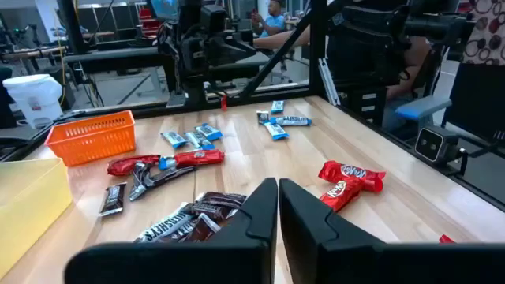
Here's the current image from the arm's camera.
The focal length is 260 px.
lateral correction for the yellow tray at (35,197)	left
fingertips → the red wrapper at (202,157)	351 mm
jaw alignment to the dark brown candy bar at (206,228)	left: 67 mm and down: 138 mm
tool tip to the dark brown candy bar at (206,228) along axis	150 mm
the yellow tray at (35,197) camera range	310 mm
